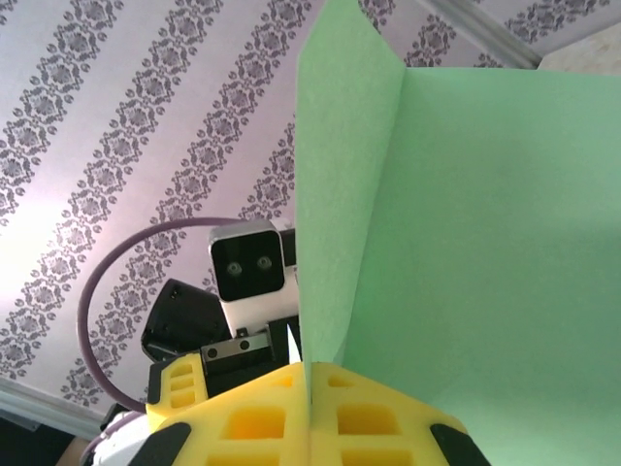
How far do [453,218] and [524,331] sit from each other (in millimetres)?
55

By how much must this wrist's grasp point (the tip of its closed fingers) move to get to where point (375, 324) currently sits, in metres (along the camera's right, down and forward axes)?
(0.028, 0.003, 0.075)

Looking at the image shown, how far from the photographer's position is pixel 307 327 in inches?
3.65

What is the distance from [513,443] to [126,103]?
72.3cm

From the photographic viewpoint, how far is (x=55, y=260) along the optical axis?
2.220 feet

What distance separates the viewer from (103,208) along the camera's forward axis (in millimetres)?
677

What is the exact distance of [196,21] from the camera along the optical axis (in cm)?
66.3

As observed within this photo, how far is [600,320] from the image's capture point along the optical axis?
0.152m

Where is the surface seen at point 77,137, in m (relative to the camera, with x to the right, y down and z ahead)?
(-0.405, -0.173, 0.654)

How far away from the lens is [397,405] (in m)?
0.069

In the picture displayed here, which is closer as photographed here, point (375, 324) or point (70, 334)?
point (375, 324)

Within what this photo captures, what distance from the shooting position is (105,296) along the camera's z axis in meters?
0.699

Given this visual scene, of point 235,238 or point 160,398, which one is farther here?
point 235,238

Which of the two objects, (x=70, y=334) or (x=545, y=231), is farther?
(x=70, y=334)

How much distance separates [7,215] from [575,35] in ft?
3.396

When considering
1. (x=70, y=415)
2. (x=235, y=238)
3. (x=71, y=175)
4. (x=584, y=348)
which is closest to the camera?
(x=584, y=348)

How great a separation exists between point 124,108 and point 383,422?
730mm

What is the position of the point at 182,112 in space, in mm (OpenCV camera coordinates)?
(-229, -223, 679)

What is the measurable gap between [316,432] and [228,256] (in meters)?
0.161

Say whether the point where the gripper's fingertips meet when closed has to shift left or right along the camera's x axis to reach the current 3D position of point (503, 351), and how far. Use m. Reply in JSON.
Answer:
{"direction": "right", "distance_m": 0.080}

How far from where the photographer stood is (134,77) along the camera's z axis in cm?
65.8

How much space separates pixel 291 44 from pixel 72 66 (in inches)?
14.86

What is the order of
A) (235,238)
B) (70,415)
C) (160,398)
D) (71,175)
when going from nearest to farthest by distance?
(160,398)
(235,238)
(71,175)
(70,415)

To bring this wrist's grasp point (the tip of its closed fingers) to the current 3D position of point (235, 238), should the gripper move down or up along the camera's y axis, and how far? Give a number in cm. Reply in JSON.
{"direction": "up", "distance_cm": 3.5}

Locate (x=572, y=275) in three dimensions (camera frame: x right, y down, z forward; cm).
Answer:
(10.9, 1.6, 15.7)

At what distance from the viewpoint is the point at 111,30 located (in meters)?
0.642

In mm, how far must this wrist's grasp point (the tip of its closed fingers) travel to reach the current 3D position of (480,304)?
100
